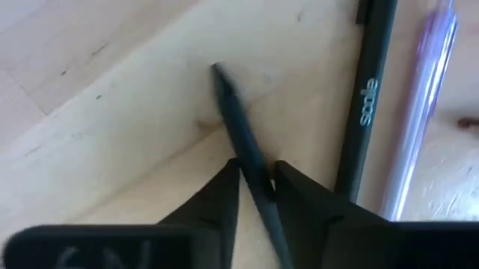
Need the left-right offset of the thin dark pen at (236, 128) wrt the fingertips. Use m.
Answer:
Left 0.011m.
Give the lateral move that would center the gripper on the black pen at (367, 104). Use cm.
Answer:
Right 3.2cm.
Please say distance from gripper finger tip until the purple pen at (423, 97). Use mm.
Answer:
66mm.
